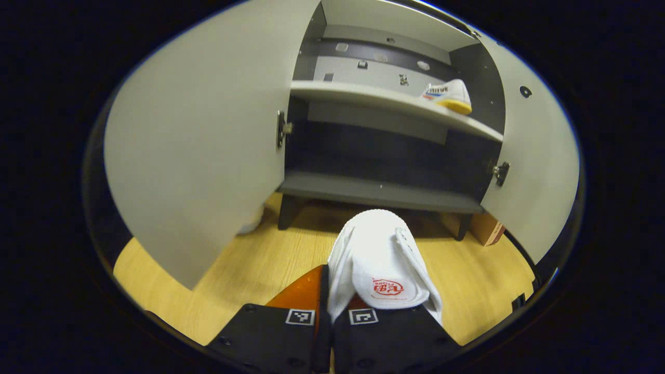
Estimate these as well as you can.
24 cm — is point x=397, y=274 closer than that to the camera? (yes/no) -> yes
